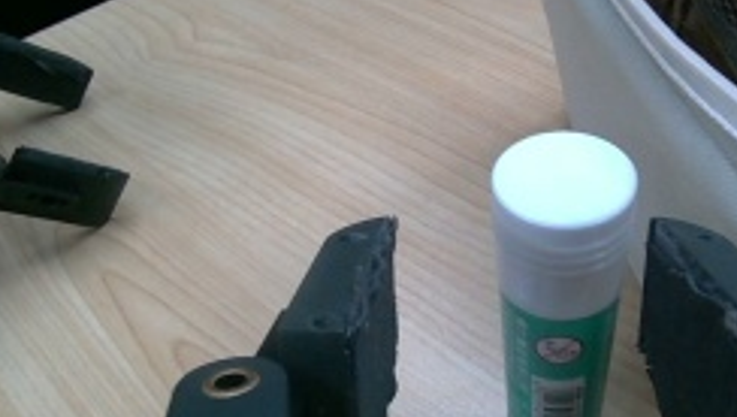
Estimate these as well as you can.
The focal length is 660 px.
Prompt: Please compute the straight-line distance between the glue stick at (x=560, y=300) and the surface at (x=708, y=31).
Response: 16.1 cm

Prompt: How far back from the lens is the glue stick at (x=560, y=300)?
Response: 11.6 cm

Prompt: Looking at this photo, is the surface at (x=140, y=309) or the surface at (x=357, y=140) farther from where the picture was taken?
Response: the surface at (x=357, y=140)

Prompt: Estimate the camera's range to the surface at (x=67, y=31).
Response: 41.4 cm

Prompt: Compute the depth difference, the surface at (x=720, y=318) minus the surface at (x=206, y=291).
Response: -16.8 cm

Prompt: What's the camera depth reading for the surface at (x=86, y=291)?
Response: 25.3 cm

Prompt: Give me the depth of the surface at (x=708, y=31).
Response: 22.4 cm

